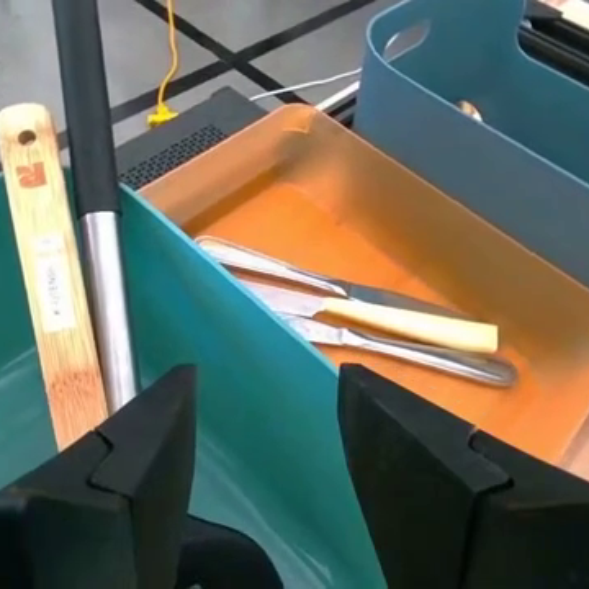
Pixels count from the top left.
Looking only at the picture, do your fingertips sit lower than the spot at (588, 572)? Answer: no
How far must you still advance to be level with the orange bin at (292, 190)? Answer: 32.0cm
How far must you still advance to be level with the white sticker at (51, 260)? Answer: 10.6cm
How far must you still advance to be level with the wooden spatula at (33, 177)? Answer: 12.7cm
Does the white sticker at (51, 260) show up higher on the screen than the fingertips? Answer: yes
